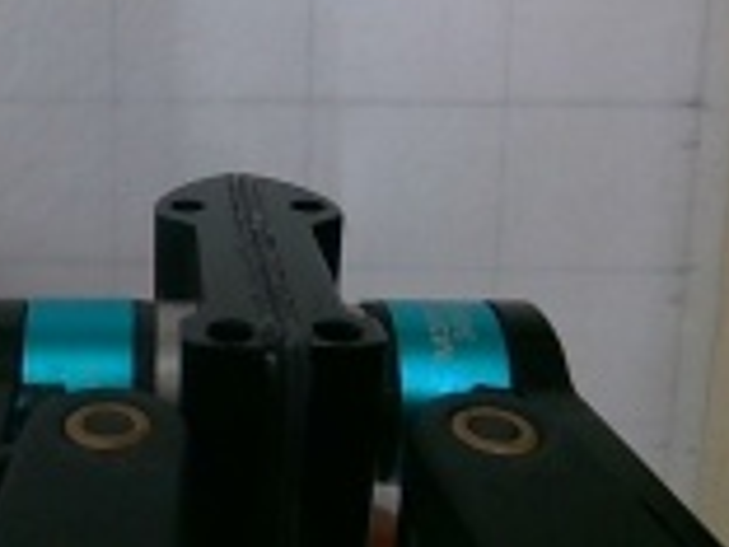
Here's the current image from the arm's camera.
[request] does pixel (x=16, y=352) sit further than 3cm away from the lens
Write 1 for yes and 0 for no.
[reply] 1
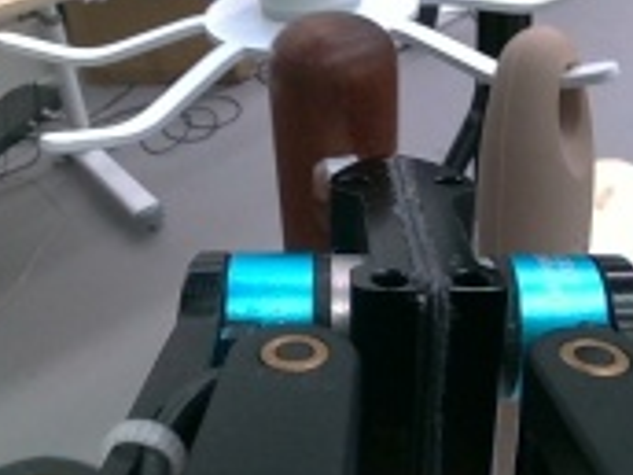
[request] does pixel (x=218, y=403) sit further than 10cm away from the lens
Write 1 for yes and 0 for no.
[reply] 0
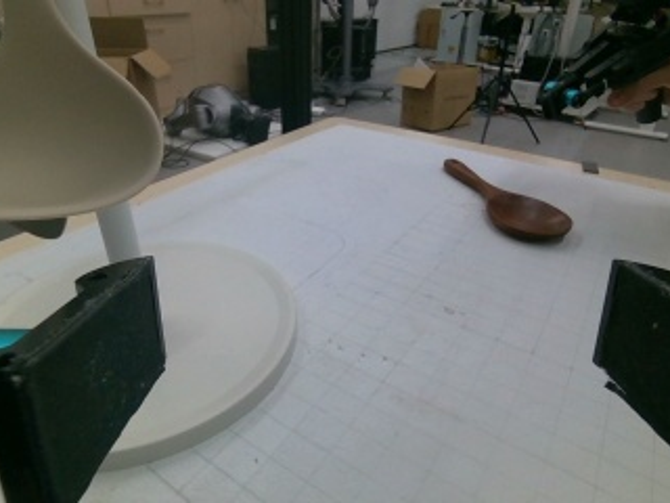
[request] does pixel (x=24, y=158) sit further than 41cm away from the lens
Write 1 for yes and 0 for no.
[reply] 0
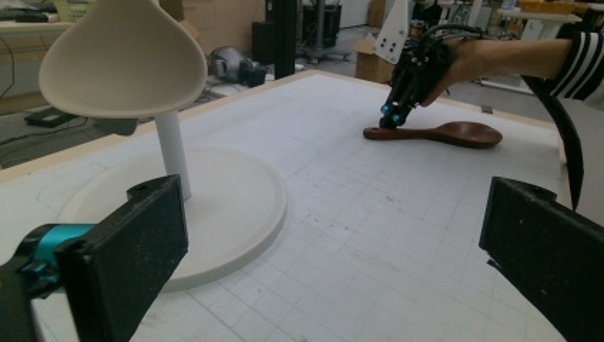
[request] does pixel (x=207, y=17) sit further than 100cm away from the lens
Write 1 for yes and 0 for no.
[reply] 1
